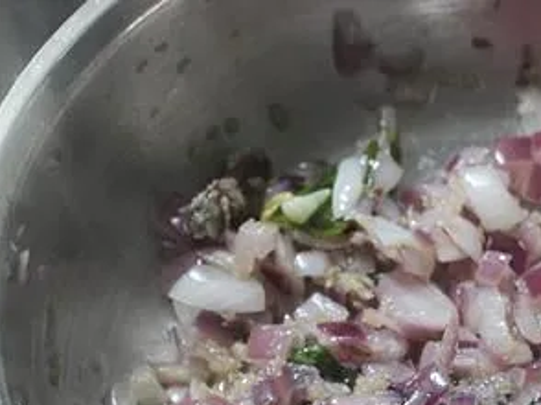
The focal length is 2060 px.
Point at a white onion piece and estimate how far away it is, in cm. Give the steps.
Position in the image: (218, 291)
Edge pixels: (172, 286), (264, 299)
Size in the image = sqrt((264 - 172)^2 + (299 - 286)^2) = 93 px
Actual size ≈ 1.9 cm
Depth = focal length * actual size / size in the image = 2060 * 1.9 / 93 = 42.1 cm
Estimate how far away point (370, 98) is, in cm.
46.3
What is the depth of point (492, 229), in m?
0.439
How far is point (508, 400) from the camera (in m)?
0.410
